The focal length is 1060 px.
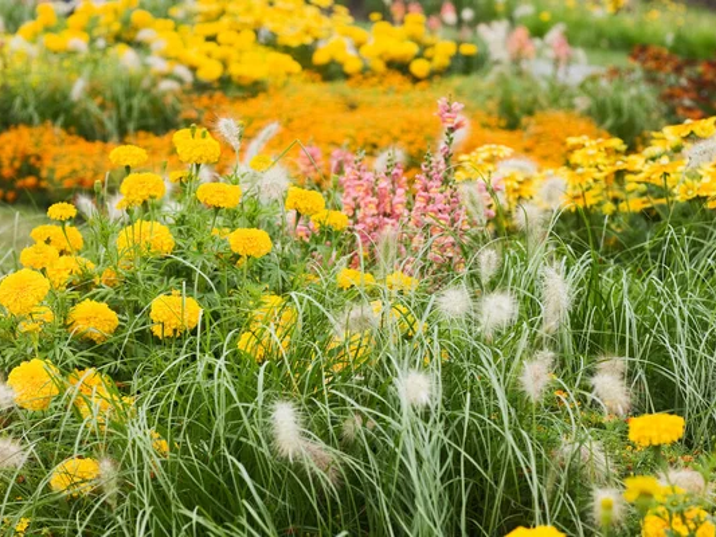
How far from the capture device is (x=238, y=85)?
997cm

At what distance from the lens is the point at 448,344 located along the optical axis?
128 inches

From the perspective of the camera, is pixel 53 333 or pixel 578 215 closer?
pixel 53 333

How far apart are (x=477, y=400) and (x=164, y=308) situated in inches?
39.1

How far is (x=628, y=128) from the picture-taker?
29.7 ft

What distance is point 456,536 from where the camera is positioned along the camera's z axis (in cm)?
294

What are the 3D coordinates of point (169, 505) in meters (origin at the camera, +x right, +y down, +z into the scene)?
(-0.51, 0.64, 2.87)

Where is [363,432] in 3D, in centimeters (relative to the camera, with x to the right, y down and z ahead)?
(1, 44, 283)

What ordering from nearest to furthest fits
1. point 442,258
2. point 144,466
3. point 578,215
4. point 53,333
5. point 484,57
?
point 144,466, point 53,333, point 442,258, point 578,215, point 484,57

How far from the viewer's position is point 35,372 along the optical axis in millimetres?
2963

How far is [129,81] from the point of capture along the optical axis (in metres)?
9.19

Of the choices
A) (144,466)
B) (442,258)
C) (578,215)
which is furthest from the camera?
(578,215)

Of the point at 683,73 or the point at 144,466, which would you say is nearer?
the point at 144,466

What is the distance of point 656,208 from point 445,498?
274 centimetres

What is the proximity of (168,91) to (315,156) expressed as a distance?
4.07 metres

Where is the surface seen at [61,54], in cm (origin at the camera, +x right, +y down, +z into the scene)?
(-285, -206, 1017)

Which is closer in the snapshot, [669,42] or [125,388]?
[125,388]

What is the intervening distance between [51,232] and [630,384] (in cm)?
214

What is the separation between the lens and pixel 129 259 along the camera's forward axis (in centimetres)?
372

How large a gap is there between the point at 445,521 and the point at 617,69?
316 inches

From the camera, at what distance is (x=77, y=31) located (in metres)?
10.6

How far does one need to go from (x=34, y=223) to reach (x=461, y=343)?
417 centimetres

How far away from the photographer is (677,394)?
3.65m
